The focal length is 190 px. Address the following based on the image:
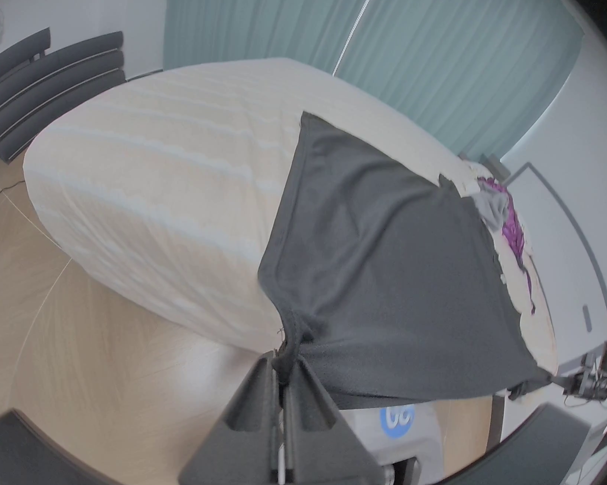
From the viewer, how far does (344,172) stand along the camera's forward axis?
0.265 metres

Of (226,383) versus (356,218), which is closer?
(356,218)

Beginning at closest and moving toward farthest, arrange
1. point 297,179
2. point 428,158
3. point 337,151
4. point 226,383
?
1. point 297,179
2. point 337,151
3. point 226,383
4. point 428,158

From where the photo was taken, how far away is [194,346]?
41.7cm

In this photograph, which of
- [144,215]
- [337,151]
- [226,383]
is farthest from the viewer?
[226,383]

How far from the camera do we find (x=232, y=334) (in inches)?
11.36

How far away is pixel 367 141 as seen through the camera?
39.8cm

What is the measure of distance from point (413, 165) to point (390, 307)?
424mm

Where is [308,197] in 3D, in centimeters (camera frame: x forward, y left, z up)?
(21.1, -0.6, 4.9)

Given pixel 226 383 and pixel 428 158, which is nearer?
pixel 226 383

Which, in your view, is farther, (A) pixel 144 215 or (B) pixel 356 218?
(B) pixel 356 218

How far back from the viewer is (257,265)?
6.43 inches

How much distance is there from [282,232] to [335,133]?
25.0 cm

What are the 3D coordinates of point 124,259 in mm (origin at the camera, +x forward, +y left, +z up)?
(185, 229, -17)

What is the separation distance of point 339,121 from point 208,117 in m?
0.296

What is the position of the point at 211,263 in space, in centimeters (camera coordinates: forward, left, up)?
(16.3, 8.4, -1.9)

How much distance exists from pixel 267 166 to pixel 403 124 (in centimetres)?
88.3

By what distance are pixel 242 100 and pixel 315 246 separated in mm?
326

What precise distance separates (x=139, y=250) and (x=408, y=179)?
44.9 cm

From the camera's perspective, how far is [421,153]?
0.581 m

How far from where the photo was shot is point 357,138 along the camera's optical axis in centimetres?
35.3

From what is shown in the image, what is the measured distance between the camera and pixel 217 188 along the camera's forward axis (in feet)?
0.566

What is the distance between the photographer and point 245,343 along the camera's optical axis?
0.311 meters
